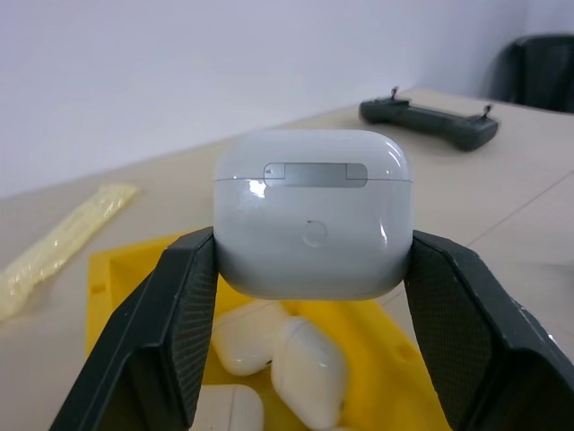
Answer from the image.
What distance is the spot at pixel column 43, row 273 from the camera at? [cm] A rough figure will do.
Its depth is about 31 centimetres.
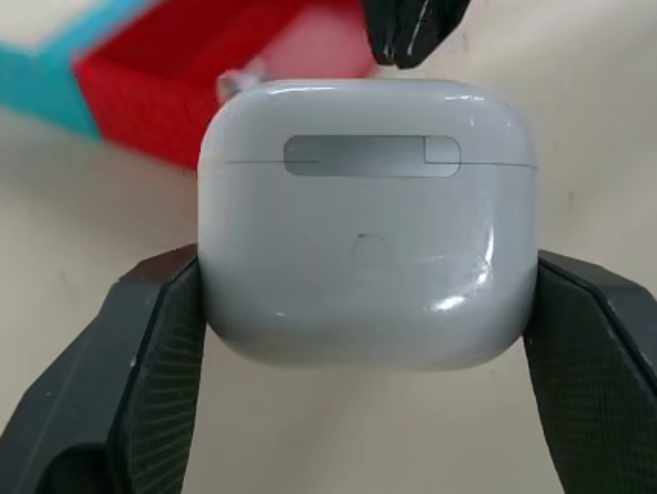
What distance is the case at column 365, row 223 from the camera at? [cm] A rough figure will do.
Its depth is about 9 centimetres.
